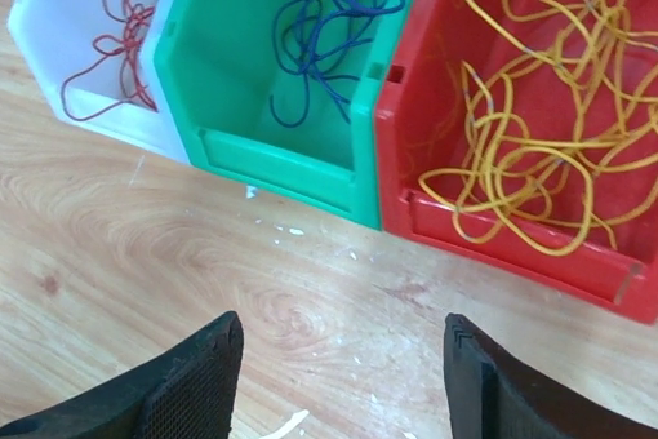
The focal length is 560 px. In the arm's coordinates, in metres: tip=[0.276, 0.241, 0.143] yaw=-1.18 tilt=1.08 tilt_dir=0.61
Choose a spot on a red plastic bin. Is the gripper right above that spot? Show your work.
Red plastic bin: at (623, 280)
Where the gripper would land: (459, 339)
Offset right in the picture ≈ 0.072 m
Offset up in the picture ≈ 0.020 m
Picture right, in the arm's axes = (cos(yaw), sin(yaw)) = (cos(-1.18), sin(-1.18)) = (0.381, -0.925)
Picture up, in the arm's axes = (-sin(yaw), cos(yaw)) = (0.925, 0.381)
Move = offset right × picture right + offset up × picture up = 0.072 × (0.381, -0.925) + 0.020 × (0.925, 0.381) = (0.046, -0.059) m
Target = tip + move = (0.276, 0.241) + (0.046, -0.059) = (0.322, 0.182) m
Distance to move = √(0.046² + (-0.059)²) = 0.075 m
Lined up (within 0.02 m)? 0.075 ≥ 0.02, so no
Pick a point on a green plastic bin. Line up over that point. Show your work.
Green plastic bin: at (309, 162)
Where the gripper would land: (459, 339)
Offset right in the picture ≈ -0.058 m
Offset up in the picture ≈ 0.082 m
Picture right, in the arm's axes = (cos(yaw), sin(yaw)) = (cos(-1.18), sin(-1.18)) = (0.381, -0.925)
Picture up, in the arm's axes = (-sin(yaw), cos(yaw)) = (0.925, 0.381)
Move = offset right × picture right + offset up × picture up = -0.058 × (0.381, -0.925) + 0.082 × (0.925, 0.381) = (0.054, 0.085) m
Target = tip + move = (0.276, 0.241) + (0.054, 0.085) = (0.330, 0.326) m
Distance to move = √(0.054² + 0.085²) = 0.101 m
Lined up to begin with (within 0.02 m)? 0.101 ≥ 0.02, so no
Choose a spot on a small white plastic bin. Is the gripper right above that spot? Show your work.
Small white plastic bin: at (58, 20)
Where the gripper would land: (459, 339)
Offset right in the picture ≈ -0.220 m
Offset up in the picture ≈ 0.188 m
Picture right, in the arm's axes = (cos(yaw), sin(yaw)) = (cos(-1.18), sin(-1.18)) = (0.381, -0.925)
Picture up, in the arm's axes = (-sin(yaw), cos(yaw)) = (0.925, 0.381)
Move = offset right × picture right + offset up × picture up = -0.220 × (0.381, -0.925) + 0.188 × (0.925, 0.381) = (0.090, 0.275) m
Target = tip + move = (0.276, 0.241) + (0.090, 0.275) = (0.366, 0.516) m
Distance to move = √(0.090² + 0.275²) = 0.289 m
Lined up (within 0.02 m)? 0.289 ≥ 0.02, so no
